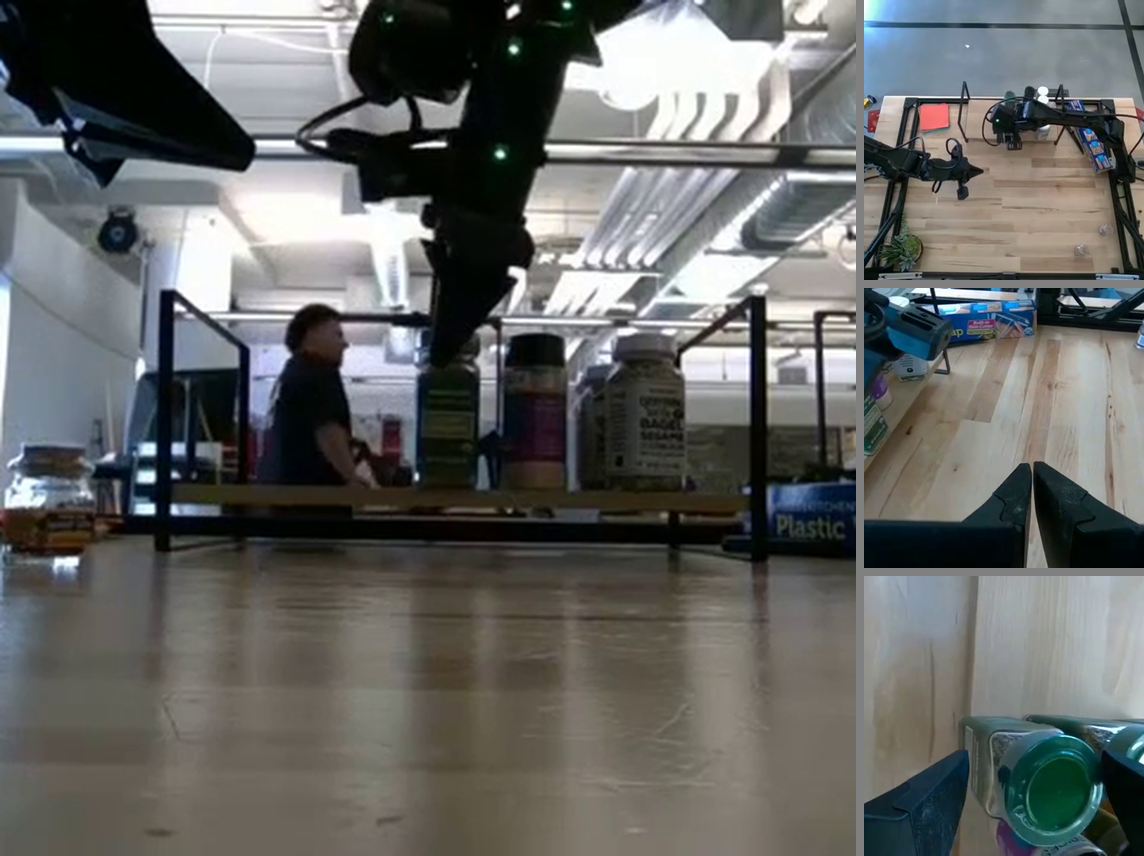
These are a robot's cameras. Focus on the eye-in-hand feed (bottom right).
### Work out where to send the fingers, relative to themselves, to reach the green-lidded jar near (1050, 782).
0.4 centimeters to the right, 0.1 centimeters down, 1.5 centimeters back

